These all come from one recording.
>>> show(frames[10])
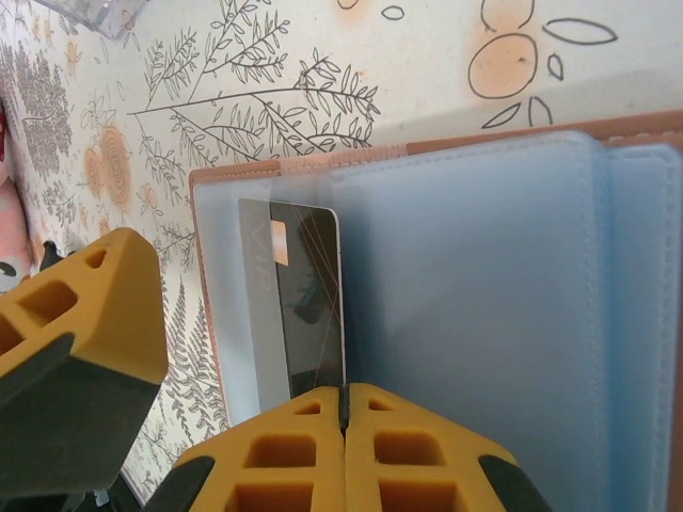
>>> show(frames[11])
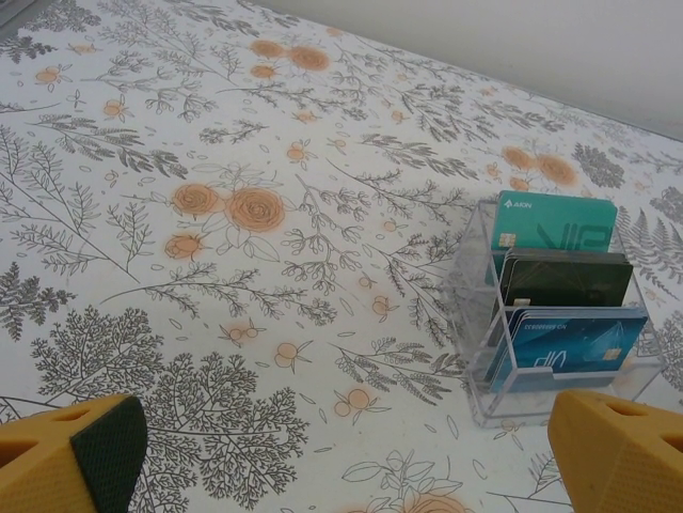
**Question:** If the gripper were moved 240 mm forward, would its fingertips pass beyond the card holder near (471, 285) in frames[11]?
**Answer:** Yes.

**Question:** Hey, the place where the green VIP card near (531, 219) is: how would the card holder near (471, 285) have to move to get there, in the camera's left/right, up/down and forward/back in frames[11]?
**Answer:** Right 37 mm / up 40 mm / forward 0 mm.

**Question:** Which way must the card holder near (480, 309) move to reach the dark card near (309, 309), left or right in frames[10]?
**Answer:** Left.

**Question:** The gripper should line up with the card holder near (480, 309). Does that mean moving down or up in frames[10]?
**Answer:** Up.

